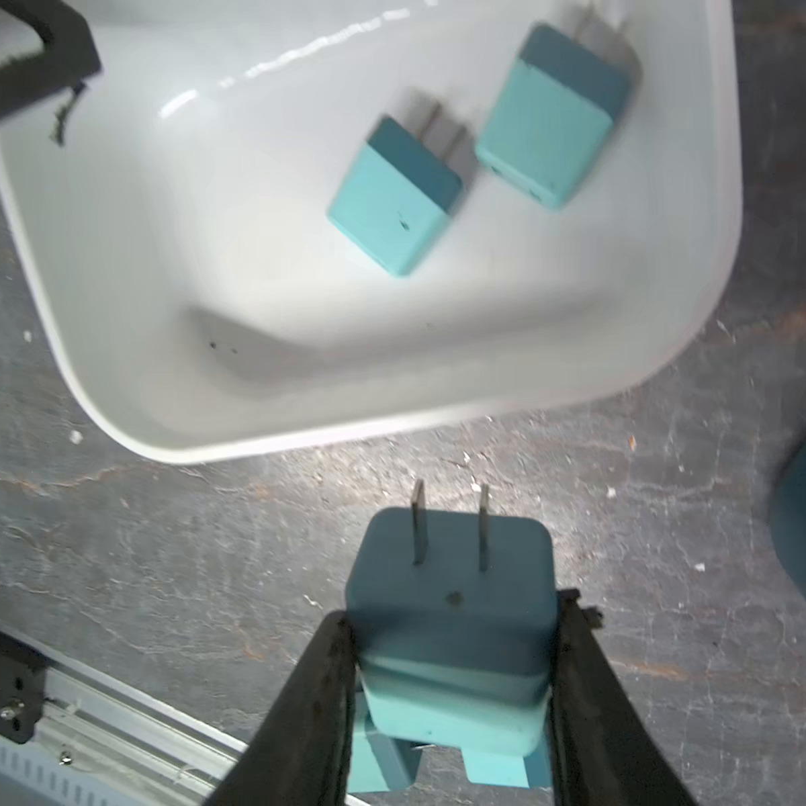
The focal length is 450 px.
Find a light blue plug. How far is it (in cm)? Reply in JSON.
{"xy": [396, 197], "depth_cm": 18.3}
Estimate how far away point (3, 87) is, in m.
0.123
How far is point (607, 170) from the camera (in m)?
0.189
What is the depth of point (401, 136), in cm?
18.6
